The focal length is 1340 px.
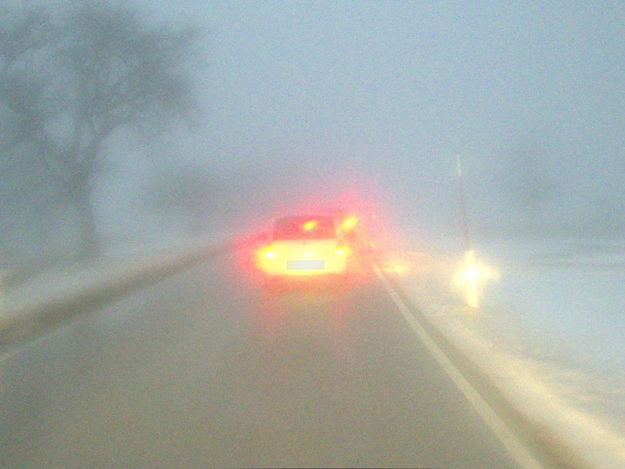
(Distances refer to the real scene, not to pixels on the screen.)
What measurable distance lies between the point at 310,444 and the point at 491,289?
10562 millimetres

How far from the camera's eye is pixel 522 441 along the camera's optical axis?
8910mm

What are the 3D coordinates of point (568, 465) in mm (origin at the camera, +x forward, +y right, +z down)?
(8139, 1557, 1397)

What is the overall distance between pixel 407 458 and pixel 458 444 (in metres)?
0.67

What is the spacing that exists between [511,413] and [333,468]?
277cm

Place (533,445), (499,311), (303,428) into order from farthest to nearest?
(499,311)
(303,428)
(533,445)

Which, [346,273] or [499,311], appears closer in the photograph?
[499,311]

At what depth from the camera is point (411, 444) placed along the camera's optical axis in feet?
29.1

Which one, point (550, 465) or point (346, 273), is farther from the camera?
point (346, 273)

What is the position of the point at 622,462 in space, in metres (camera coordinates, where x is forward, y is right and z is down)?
(8.38, 1.95, 1.42)

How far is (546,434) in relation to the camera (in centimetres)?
940

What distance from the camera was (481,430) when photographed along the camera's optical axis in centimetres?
934

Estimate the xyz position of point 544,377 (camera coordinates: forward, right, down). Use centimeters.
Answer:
(1230, 213, 131)

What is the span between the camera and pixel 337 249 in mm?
24042

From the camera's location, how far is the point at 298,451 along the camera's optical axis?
8.53 metres

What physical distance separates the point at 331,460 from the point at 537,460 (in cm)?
129

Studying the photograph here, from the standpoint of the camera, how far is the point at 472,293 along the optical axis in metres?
18.9

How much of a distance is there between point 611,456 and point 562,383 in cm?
324

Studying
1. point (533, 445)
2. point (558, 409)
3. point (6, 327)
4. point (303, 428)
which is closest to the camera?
point (533, 445)

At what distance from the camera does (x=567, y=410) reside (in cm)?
1033

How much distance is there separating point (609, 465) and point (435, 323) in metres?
9.97

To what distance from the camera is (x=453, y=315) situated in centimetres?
1893

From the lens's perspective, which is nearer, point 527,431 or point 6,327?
point 527,431
